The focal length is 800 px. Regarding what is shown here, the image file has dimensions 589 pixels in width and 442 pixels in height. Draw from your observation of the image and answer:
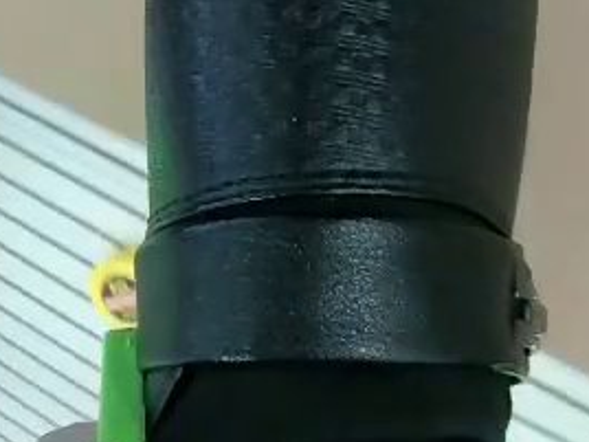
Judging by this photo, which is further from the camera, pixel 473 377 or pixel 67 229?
pixel 67 229

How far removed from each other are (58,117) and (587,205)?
361 millimetres

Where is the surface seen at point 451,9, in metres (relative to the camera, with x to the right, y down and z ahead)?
(0.024, -0.031, 0.115)

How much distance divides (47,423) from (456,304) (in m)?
0.63

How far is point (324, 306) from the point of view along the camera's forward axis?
105mm

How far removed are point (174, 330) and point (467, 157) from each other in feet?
0.16

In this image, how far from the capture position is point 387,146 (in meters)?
0.11

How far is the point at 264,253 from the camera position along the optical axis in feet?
0.35

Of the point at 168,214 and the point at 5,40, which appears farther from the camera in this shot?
the point at 5,40

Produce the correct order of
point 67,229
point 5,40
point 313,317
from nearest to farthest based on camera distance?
point 313,317
point 5,40
point 67,229

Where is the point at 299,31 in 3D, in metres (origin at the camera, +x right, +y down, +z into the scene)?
(0.001, -0.026, 0.110)

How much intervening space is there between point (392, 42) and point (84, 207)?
1.516ft

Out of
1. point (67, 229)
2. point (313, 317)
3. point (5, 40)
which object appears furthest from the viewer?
point (67, 229)

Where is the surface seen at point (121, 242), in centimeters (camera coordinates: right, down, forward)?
(-12.0, 1.6, 54.8)

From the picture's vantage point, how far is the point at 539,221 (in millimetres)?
297

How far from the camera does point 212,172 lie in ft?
0.37

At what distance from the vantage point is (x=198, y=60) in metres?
0.12

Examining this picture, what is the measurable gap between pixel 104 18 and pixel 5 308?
1.232ft

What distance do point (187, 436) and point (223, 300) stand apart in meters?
0.02

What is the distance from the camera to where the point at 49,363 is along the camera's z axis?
0.63 meters

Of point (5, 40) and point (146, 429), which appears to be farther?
point (5, 40)

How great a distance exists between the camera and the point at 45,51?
0.33m

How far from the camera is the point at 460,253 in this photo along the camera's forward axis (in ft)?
0.36
